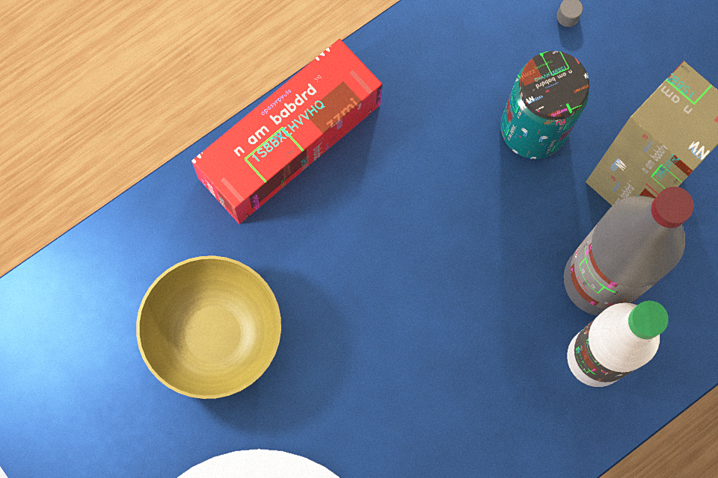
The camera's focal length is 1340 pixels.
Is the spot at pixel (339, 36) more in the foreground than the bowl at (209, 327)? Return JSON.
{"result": false}
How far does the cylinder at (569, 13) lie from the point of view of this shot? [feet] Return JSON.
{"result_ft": 4.6}
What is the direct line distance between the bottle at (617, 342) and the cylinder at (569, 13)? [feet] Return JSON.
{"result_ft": 1.3}
